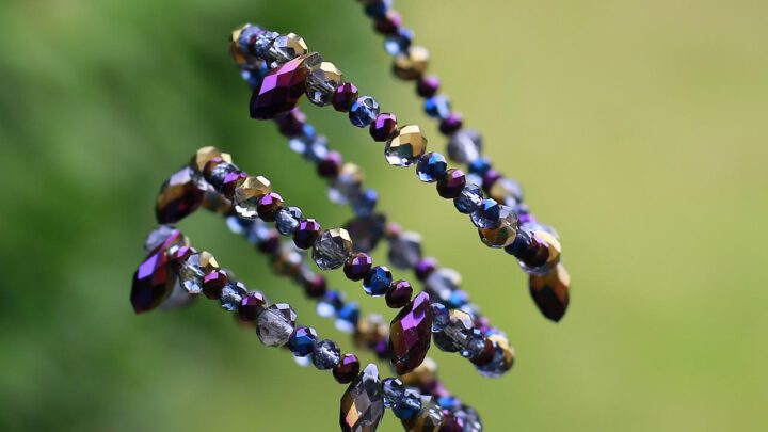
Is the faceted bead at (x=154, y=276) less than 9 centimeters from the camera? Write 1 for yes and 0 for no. 0
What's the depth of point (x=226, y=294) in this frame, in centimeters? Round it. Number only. 18
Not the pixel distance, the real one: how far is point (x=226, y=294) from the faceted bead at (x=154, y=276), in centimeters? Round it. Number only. 1
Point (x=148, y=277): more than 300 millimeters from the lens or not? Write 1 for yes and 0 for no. 0
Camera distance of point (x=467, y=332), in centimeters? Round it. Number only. 18
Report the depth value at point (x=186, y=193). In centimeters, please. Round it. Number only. 19
